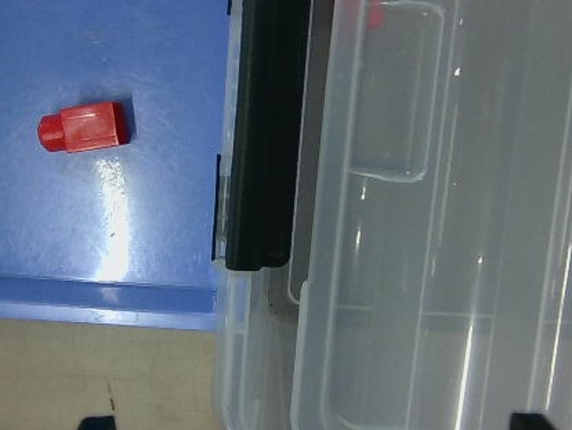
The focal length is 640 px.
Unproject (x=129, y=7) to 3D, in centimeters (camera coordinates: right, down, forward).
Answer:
(-11.4, -15.1, 45.6)

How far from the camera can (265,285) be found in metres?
0.325

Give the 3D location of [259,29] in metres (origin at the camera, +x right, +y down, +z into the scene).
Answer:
(-0.013, -0.087, 0.297)

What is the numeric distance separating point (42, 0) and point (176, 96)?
0.118m

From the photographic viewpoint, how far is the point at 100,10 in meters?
0.455

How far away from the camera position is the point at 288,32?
0.995ft

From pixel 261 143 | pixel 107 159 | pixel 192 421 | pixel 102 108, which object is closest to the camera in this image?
pixel 261 143

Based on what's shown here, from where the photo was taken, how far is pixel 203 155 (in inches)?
18.68

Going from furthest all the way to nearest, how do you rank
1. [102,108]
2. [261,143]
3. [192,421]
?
[192,421] → [102,108] → [261,143]

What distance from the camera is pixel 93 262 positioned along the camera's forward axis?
0.484 m

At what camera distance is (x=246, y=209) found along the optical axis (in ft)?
1.010

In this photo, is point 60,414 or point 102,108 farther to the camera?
point 60,414

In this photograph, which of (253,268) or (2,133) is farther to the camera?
(2,133)

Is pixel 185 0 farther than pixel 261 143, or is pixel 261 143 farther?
pixel 185 0

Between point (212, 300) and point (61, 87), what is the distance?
193 mm

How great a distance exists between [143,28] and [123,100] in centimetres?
5.4

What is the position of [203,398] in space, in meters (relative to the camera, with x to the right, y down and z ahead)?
(-0.064, 0.144, 0.505)

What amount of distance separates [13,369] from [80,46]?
0.831ft

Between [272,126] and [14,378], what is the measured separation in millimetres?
326

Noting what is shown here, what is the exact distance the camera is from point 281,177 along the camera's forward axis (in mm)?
314

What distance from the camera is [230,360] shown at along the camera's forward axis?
0.323 m

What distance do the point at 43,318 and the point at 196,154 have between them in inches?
6.43

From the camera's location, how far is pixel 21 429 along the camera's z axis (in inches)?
19.82
